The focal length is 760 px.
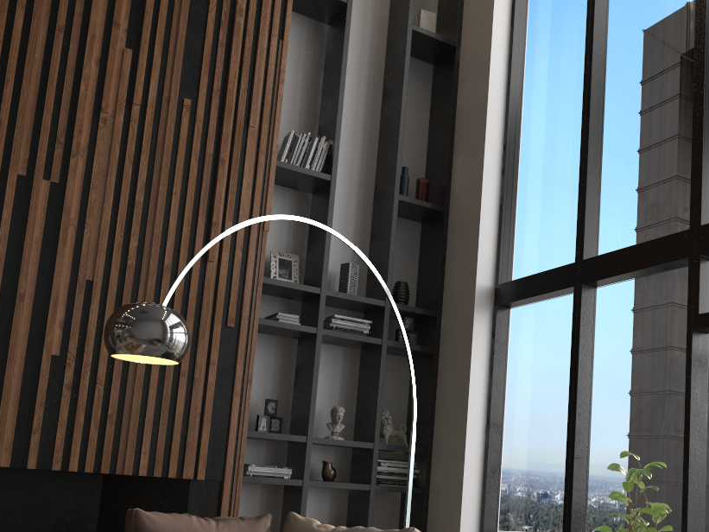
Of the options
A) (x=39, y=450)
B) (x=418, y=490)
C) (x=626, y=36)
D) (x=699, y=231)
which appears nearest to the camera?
(x=699, y=231)

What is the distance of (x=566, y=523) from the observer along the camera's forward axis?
167 inches

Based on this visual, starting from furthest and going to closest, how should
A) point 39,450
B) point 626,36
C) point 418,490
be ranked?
1. point 418,490
2. point 626,36
3. point 39,450

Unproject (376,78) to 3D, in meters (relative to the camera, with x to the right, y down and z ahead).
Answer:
(0.18, -1.46, 6.22)

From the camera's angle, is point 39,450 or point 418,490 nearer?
point 39,450

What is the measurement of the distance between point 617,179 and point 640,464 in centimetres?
174

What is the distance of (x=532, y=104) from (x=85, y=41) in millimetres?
3012

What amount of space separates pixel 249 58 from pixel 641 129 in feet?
8.23

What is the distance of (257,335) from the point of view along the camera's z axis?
534 centimetres

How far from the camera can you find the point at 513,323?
208 inches

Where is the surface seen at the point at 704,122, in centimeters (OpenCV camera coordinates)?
(183, -75, 403)

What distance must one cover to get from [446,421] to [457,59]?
9.38ft

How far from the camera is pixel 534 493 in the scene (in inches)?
185

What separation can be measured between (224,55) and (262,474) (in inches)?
107

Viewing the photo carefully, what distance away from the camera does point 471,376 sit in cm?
516

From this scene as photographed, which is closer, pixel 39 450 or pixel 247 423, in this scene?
pixel 39 450

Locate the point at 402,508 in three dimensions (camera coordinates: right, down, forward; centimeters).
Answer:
(36, 182, 551)

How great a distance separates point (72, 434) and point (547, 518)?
2.88 metres

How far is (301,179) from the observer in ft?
18.0

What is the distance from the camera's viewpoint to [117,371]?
438 centimetres

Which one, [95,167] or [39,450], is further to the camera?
[95,167]

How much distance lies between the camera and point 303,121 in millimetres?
5846

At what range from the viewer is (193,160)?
486cm
